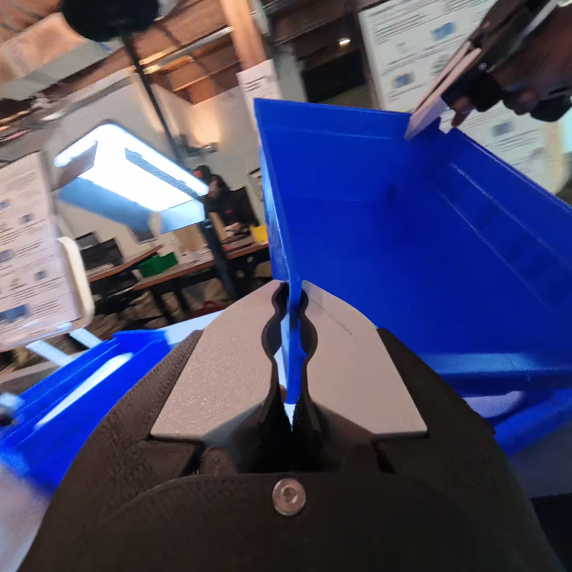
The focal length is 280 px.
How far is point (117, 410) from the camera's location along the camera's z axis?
6.8cm

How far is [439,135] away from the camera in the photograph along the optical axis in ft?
1.036

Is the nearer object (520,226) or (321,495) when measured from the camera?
(321,495)

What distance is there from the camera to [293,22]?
4.928 metres

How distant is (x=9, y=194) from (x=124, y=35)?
1.044 m

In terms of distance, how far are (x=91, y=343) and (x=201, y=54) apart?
6.118 meters

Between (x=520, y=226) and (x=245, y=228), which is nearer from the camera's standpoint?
(x=520, y=226)

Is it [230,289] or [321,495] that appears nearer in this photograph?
[321,495]

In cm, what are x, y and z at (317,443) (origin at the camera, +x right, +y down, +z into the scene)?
(0.9, 4.3, 7.3)

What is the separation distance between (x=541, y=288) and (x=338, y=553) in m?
0.248

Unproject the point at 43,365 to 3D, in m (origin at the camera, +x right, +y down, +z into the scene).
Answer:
(-0.843, 0.281, 0.977)

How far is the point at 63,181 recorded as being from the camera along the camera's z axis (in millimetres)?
644

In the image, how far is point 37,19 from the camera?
3190 millimetres

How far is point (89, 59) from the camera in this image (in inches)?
116.17

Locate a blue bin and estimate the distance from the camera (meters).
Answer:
(446, 259), 0.282 meters

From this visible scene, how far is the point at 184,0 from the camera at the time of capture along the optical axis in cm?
336.5

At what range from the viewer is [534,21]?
0.232 metres

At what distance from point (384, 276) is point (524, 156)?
533 millimetres
